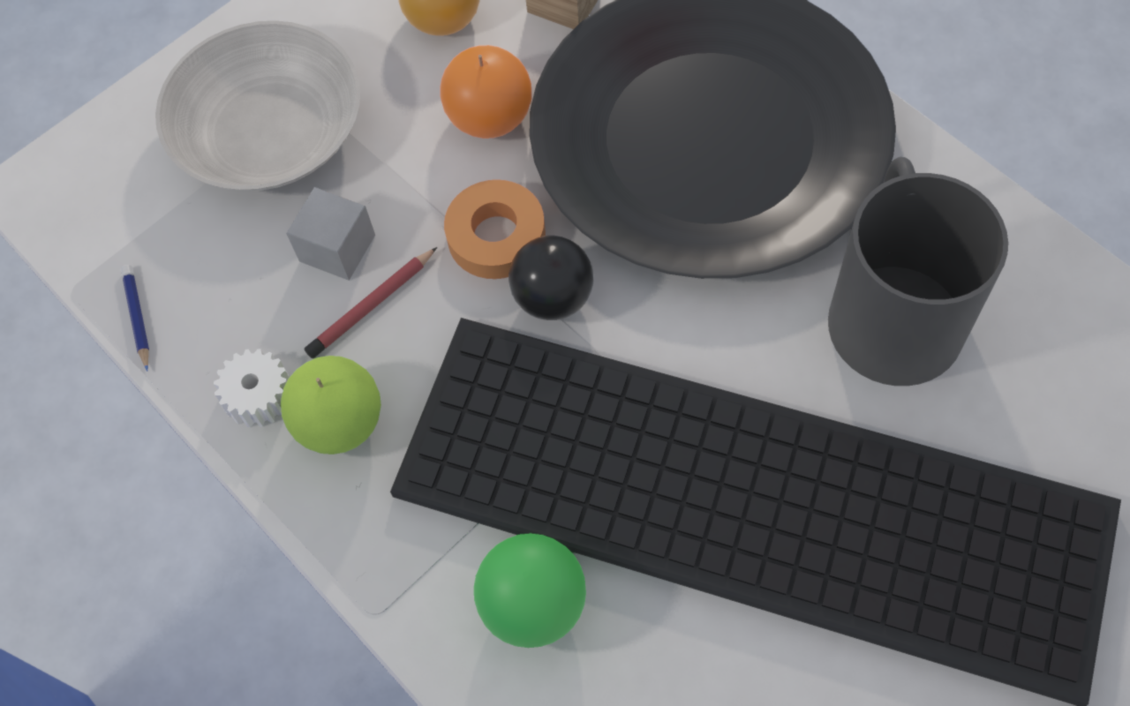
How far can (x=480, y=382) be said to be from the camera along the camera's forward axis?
0.86m

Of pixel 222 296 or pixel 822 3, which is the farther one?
pixel 822 3

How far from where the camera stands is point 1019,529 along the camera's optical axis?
2.618 feet

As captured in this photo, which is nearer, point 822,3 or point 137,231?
point 137,231

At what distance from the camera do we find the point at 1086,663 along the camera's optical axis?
764 mm

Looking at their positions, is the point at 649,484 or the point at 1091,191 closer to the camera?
the point at 649,484

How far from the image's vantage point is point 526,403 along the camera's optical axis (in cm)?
85.4

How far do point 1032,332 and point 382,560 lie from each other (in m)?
0.45

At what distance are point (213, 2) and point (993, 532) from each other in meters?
1.76

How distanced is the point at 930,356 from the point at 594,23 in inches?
14.04

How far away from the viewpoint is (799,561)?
799 millimetres

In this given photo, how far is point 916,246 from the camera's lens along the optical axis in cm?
86.9

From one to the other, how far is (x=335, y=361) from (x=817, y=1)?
151.7 centimetres

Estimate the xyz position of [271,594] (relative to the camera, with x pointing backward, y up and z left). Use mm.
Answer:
(-1738, -319, 387)

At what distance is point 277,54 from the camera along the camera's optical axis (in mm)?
985

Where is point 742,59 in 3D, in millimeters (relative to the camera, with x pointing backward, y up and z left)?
(-979, 218, -132)

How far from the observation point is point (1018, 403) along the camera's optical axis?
0.85 m
